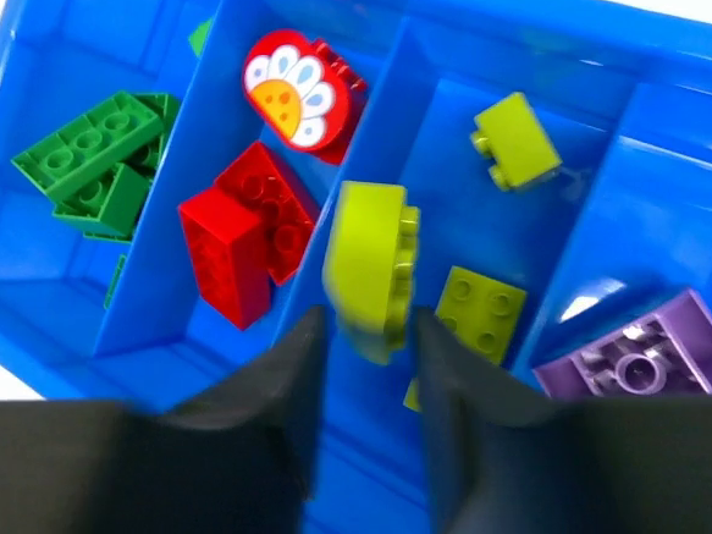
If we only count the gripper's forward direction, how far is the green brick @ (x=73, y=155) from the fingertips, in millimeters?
101
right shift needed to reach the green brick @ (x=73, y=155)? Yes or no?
no
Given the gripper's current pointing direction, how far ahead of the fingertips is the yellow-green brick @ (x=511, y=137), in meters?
0.069
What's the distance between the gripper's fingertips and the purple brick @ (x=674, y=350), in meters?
0.100
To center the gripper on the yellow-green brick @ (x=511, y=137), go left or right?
right
